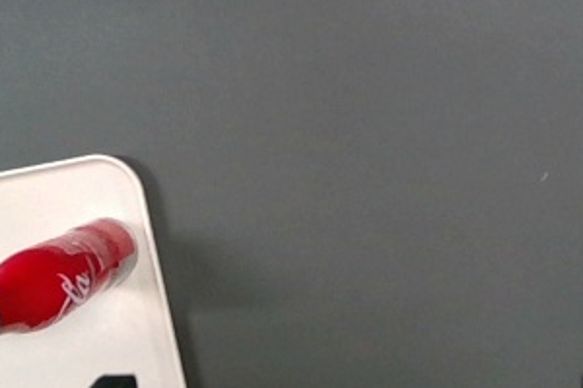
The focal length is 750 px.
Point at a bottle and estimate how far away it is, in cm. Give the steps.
Position in the image: (51, 276)
Edges: (14, 254), (50, 325)
Span in the image = √((50 - 14)² + (325 - 254)²) = 80 px
Real span ≈ 5.0 cm
Depth = focal length × real span / span in the image = 750 × 5.0 / 80 = 46.9 cm
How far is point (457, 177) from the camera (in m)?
0.565
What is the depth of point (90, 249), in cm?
51.3
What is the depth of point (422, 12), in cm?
55.9
